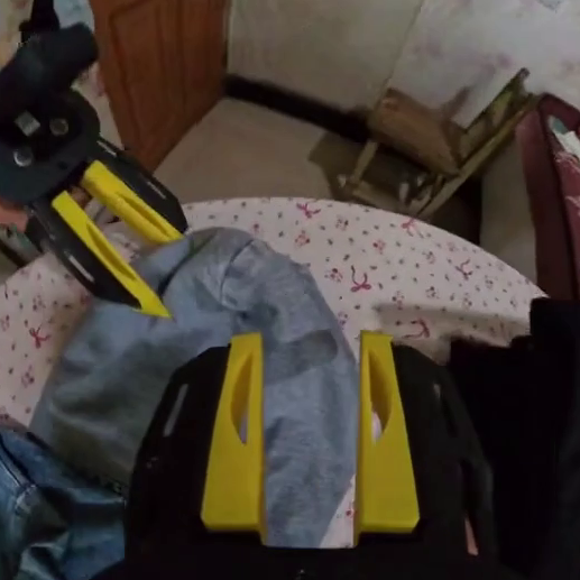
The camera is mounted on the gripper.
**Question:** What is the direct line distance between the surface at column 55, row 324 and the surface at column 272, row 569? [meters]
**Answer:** Roughly 0.392 m in a straight line.

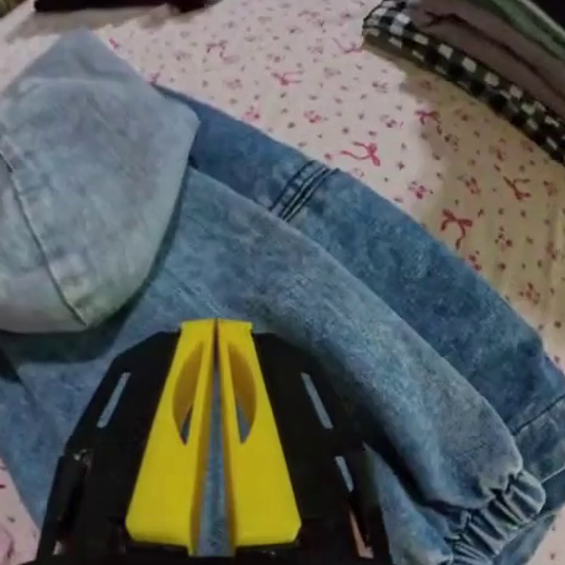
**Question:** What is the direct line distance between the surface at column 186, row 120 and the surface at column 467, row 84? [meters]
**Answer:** Roughly 0.349 m in a straight line.

